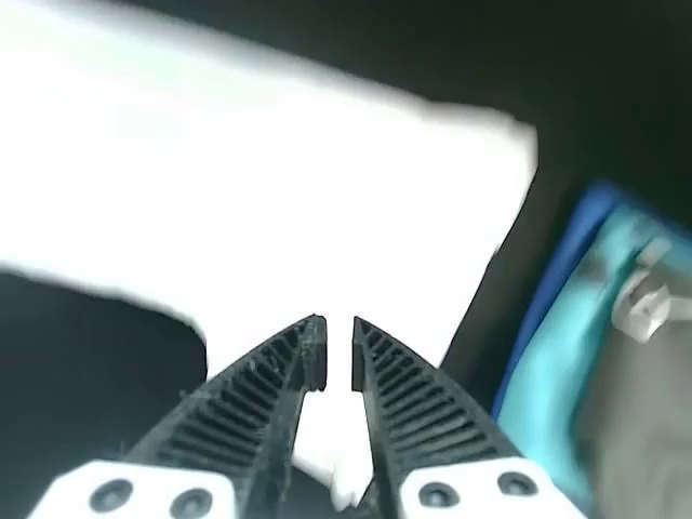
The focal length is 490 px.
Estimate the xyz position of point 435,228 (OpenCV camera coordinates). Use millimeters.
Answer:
(55, -14, 289)

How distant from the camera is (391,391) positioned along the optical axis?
103mm

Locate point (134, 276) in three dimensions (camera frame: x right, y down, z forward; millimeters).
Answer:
(-117, 13, 279)

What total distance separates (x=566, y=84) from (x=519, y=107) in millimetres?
32

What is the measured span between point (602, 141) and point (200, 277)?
25.2 cm

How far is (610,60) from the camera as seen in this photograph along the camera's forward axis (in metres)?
0.30

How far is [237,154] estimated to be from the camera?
0.28 metres

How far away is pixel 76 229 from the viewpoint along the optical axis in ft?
0.91

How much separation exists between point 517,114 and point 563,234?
7.7cm

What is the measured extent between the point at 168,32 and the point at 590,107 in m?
0.25

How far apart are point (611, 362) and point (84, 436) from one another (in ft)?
0.94

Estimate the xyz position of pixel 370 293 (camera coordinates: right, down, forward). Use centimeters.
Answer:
(1.7, 2.4, 28.5)

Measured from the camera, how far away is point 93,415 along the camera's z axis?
276mm

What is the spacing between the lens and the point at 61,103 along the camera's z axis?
0.28 meters

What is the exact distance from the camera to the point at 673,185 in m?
0.30

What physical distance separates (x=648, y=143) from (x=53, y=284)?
1.176 ft

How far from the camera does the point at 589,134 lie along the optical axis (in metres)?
0.30

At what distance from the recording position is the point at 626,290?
0.26 meters
